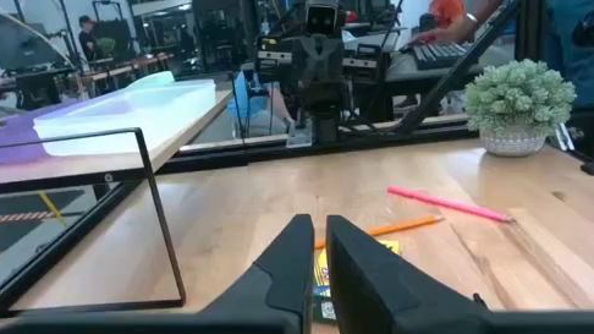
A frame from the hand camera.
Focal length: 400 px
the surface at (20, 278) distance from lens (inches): 17.3
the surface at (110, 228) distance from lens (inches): 22.4
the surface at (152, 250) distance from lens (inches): 19.5
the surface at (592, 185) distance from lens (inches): 19.9
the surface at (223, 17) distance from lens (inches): 182.4
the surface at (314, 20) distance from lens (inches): 23.2
